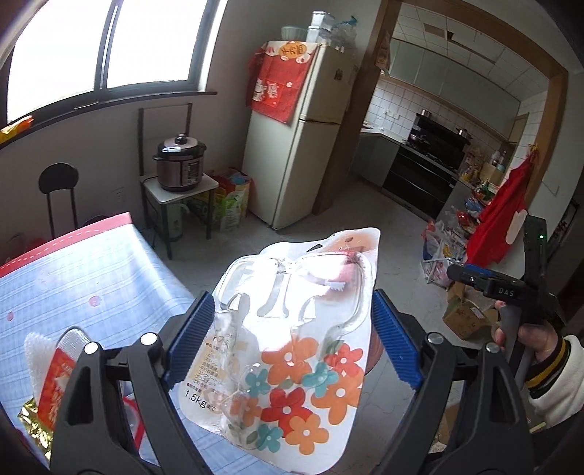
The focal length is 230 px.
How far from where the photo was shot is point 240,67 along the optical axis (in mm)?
1228

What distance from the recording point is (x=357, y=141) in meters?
1.837

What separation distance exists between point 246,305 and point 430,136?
3426 mm

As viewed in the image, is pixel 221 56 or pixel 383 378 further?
pixel 221 56

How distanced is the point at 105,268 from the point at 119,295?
0.254ft

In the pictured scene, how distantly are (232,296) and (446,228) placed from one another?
2.722 meters

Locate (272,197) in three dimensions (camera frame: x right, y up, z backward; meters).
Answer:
(-0.139, 0.264, -1.598)

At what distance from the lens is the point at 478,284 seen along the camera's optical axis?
17.6cm

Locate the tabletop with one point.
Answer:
(91,277)

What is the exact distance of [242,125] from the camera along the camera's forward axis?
1.589m

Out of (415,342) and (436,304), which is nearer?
(415,342)

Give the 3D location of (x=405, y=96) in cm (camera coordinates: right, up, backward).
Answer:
(171.5, 208.3, -260.8)

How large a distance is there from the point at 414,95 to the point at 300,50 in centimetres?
252.5

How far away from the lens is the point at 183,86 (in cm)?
114.2

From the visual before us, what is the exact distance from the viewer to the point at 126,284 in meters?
0.319

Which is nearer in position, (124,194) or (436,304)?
(124,194)

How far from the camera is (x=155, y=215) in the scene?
49.44 inches

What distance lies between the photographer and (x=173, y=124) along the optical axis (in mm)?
1139
